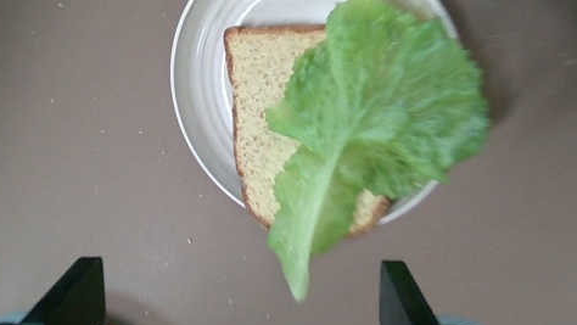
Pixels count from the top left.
Prompt: Were the slice at (x=257, y=122) swapped with the leaf at (x=384, y=111), would the slice at (x=257, y=122) move toward the left side of the frame?
Response: no

Prompt: Which vertical rule-of-thirds line is the leaf at (x=384, y=111) farther from: left or right?
Response: left

